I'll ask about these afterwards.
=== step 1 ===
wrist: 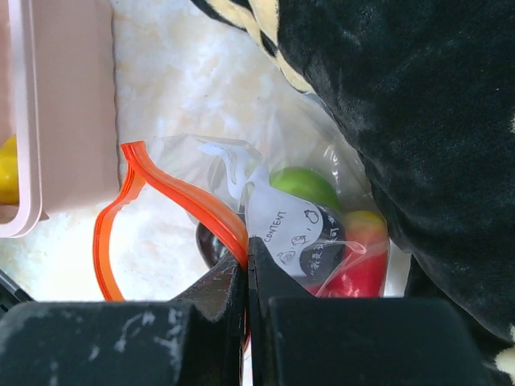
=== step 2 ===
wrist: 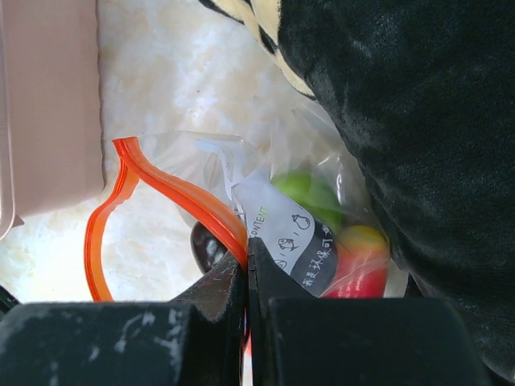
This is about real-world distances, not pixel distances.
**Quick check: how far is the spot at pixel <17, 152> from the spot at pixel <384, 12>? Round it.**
27 centimetres.

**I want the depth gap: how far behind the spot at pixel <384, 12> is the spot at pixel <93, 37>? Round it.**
20 centimetres.

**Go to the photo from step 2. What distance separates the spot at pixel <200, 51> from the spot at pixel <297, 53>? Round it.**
16 centimetres.

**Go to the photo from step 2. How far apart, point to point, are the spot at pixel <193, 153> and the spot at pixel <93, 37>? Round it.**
17 centimetres.

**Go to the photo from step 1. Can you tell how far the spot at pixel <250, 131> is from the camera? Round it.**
35 centimetres.

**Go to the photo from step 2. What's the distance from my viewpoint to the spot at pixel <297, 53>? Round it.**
21 centimetres.

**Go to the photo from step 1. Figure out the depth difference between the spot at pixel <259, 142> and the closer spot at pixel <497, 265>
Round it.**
18 centimetres.

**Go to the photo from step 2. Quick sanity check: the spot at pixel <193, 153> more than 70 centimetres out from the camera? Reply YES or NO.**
NO.

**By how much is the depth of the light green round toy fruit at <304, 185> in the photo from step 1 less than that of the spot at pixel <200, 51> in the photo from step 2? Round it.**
4 centimetres.

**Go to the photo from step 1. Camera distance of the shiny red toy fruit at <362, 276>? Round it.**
26 centimetres.

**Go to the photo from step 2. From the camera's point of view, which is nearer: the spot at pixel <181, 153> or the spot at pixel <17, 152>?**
The spot at pixel <17, 152>.

